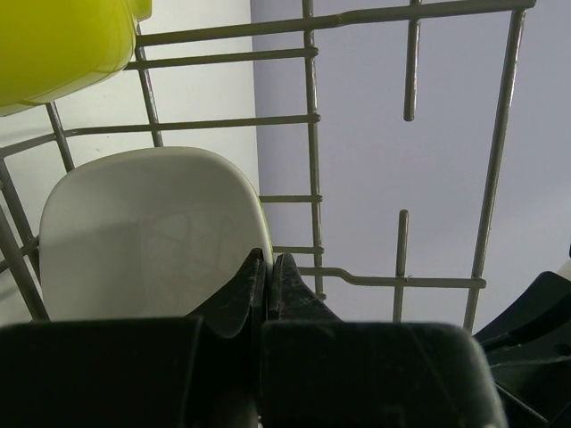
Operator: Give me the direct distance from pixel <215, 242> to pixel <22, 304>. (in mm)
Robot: about 117 mm
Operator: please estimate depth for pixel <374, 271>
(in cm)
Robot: about 78.9 cm
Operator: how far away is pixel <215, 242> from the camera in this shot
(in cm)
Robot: about 15.6 cm
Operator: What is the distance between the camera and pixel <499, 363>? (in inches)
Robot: about 7.4 in
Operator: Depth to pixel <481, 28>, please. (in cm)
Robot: about 62.8 cm
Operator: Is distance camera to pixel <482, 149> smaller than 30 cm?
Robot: no
